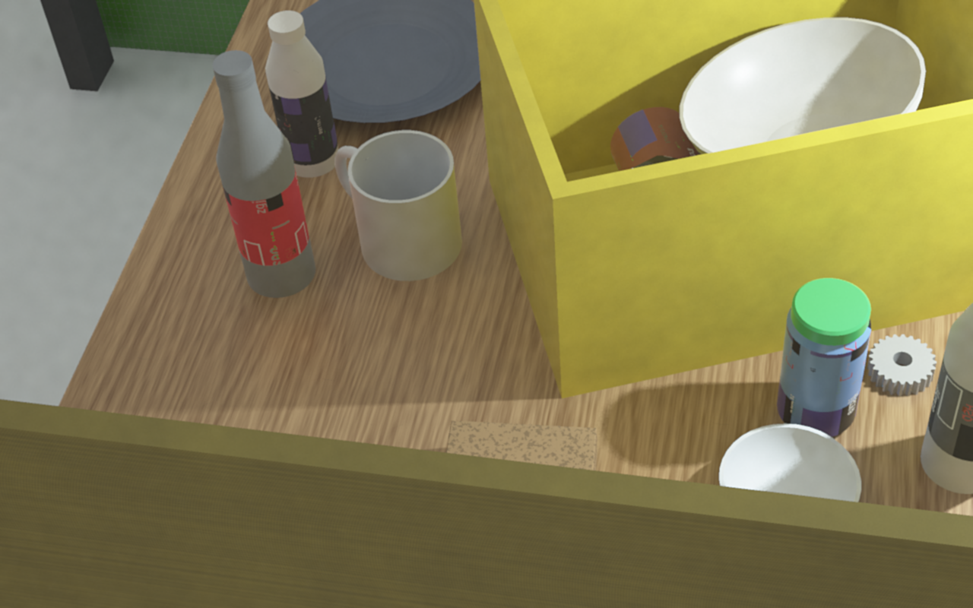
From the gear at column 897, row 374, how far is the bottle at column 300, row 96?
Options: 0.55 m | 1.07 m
0.55 m
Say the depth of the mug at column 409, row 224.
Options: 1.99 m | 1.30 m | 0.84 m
1.30 m
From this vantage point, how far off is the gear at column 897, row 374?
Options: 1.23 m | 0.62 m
1.23 m
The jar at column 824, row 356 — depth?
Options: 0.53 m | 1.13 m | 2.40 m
1.13 m
